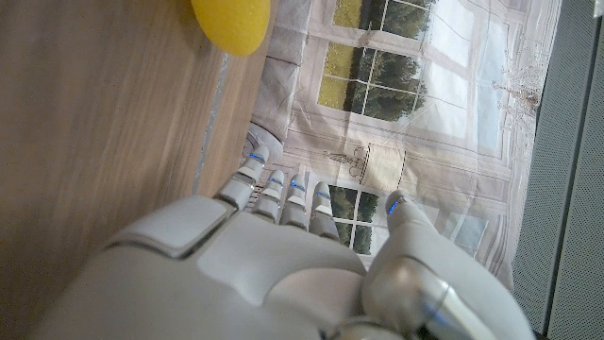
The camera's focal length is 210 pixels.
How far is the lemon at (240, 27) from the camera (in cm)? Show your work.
True size ≈ 5.1 cm
Opposite edges: (202, 27), (266, 27)
Size in pixels = 266 − 202 = 64 px
Distance = focal length × true size ÷ size in pixels = 210 × 5.1 ÷ 64 = 16.7 cm
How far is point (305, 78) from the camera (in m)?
0.534
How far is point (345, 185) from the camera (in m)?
0.576
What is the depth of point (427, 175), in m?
0.565
